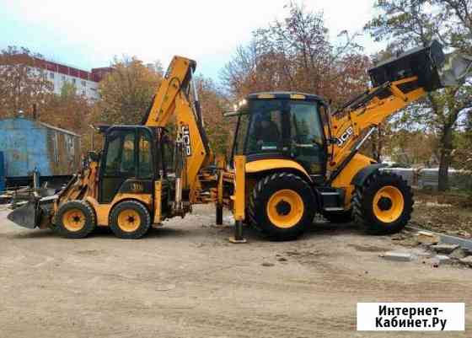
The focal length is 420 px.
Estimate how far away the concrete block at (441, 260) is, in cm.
616.4
